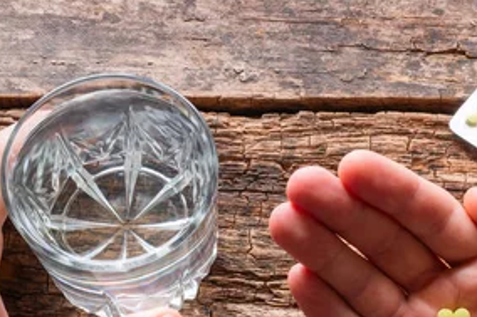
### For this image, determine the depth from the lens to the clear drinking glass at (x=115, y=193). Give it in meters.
0.574 m

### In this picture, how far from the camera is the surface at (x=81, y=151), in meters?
0.571 m

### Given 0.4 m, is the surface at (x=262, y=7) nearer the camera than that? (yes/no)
no

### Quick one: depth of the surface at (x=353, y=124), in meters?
0.597 m

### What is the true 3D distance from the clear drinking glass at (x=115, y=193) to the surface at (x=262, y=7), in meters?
0.111 m

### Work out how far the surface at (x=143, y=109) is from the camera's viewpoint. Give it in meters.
0.561 m

